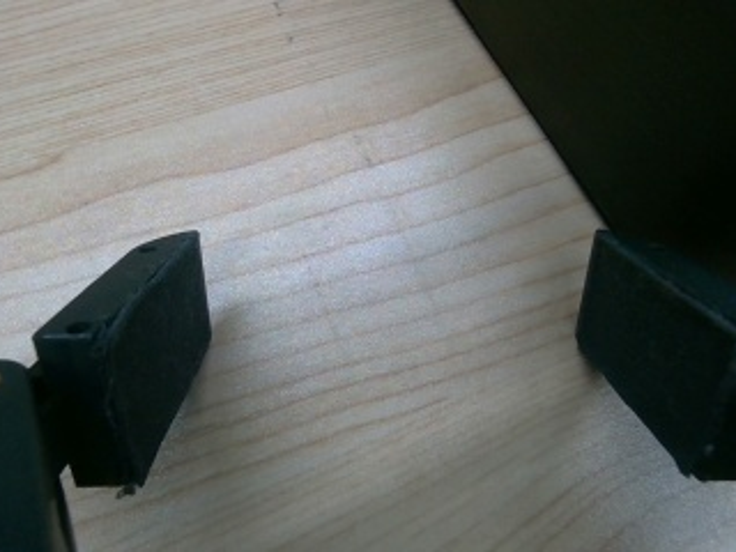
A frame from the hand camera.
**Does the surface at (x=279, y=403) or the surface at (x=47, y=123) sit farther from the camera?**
surface at (x=47, y=123)

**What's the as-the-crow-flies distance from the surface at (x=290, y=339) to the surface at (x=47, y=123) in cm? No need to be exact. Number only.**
8

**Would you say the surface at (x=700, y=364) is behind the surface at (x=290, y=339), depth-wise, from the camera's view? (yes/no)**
No

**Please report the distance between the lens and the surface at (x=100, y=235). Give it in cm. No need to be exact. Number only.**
11

